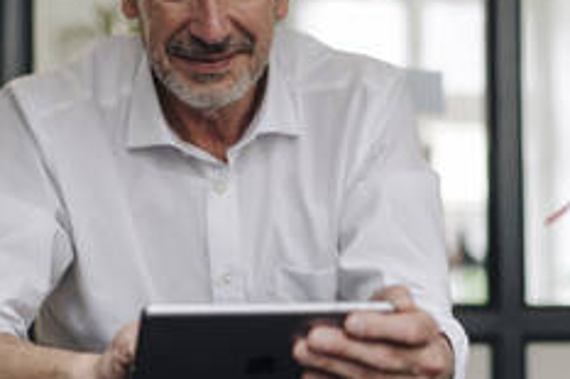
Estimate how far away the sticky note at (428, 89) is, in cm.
296.3
